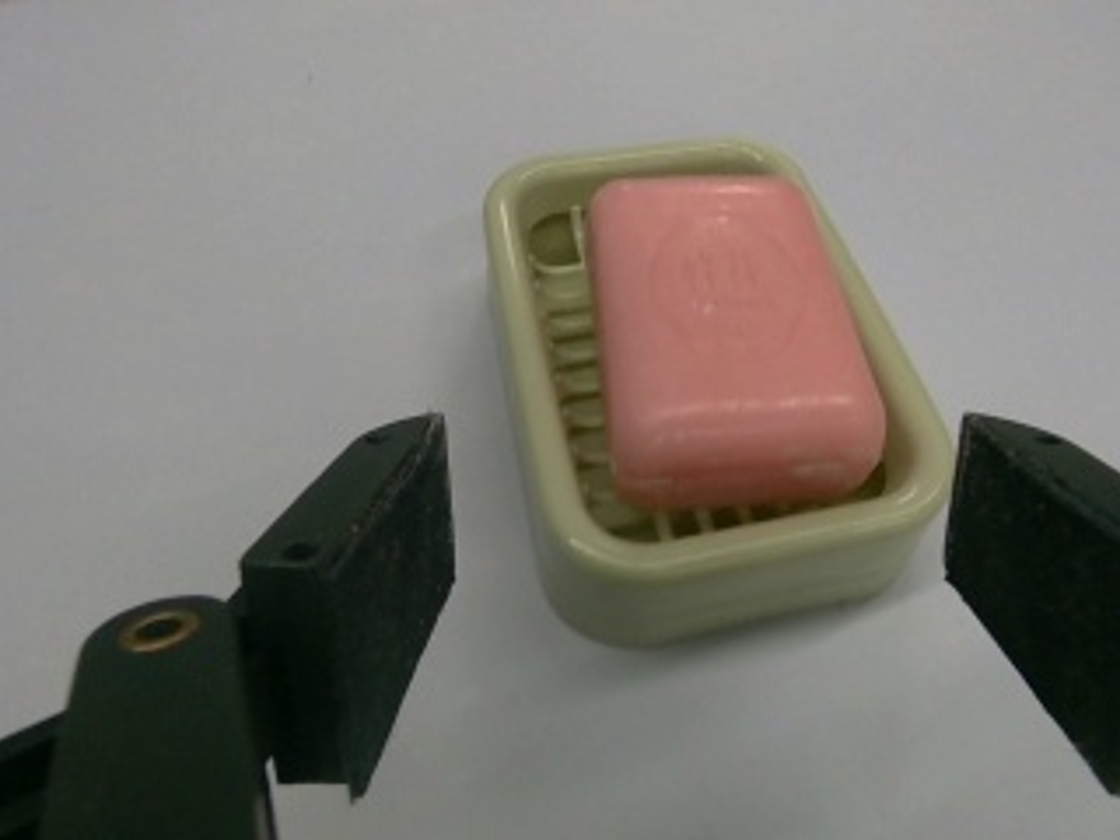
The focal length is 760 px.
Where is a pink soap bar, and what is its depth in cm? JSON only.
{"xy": [740, 390], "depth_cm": 14.4}
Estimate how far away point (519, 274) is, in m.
0.17
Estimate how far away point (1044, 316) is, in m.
0.22
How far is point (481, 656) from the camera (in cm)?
15.4
